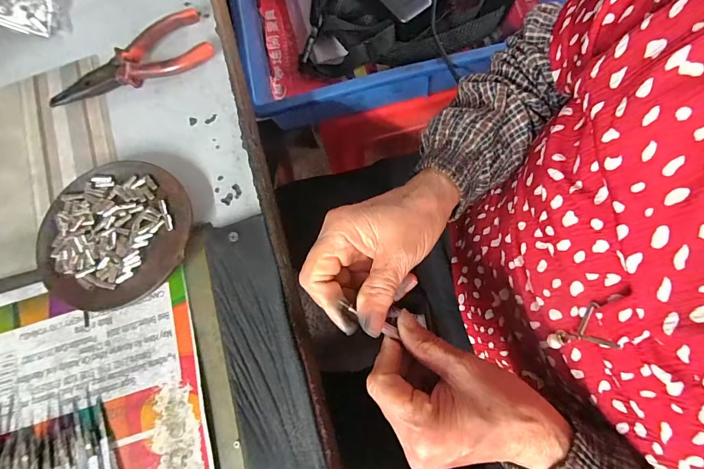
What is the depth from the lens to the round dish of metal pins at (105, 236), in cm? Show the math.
Edges: (37, 237), (190, 236)
Physical size parallel to the image plane ≈ 12.1 cm
Apparent size = √((190 - 37)² + (237 - 236)²) = 153 px
Focal length ≈ 360 px
Distance from the camera = focal length × physical size / apparent size = 360 × 12.1 / 153 = 28.5 cm
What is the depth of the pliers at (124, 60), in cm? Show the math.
Edges: (51, 107), (205, 41)
Physical size parallel to the image plane ≈ 15.2 cm
Apparent size = √((205 - 51)² + (107 - 41)²) = 168 px
Distance from the camera = focal length × physical size / apparent size = 360 × 15.2 / 168 = 32.6 cm
